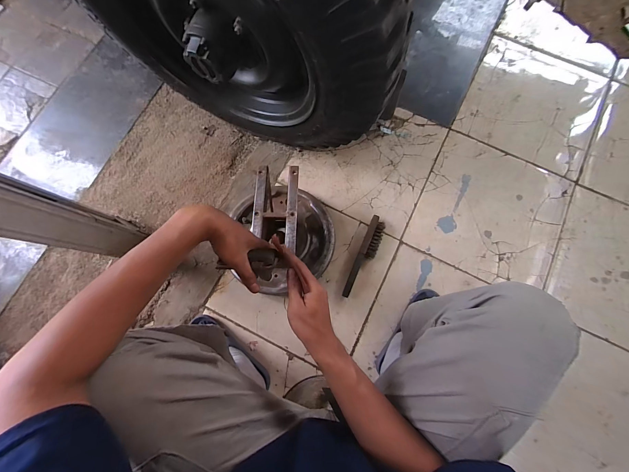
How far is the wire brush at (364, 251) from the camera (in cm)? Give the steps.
Edge pixels: (379, 216), (346, 297)
Actual size parallel to the image plane ≈ 23.8 cm
Size in pixels = √((379 - 346)² + (297 - 216)²) = 87 px
Focal length ≈ 280 px
Distance from the camera = focal length · actual size / size in pixels = 280 · 23.8 / 87 = 76.6 cm
